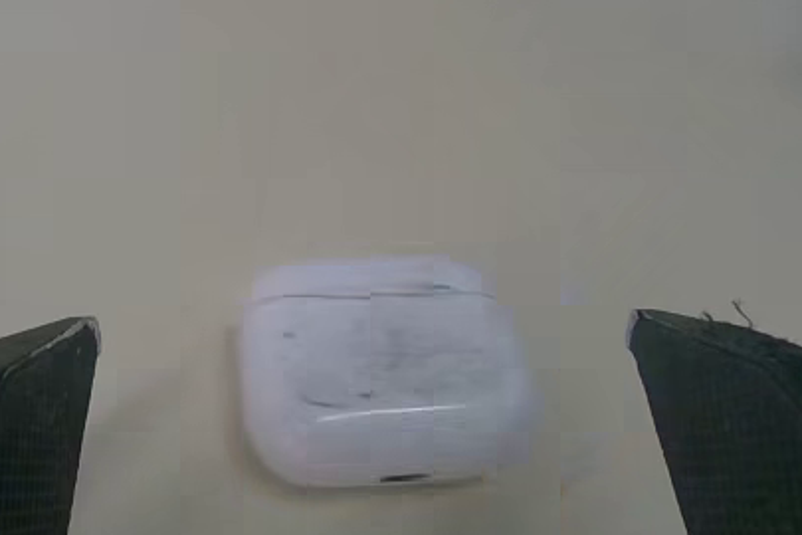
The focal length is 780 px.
the earbud case est. width (centimeters): 5.0
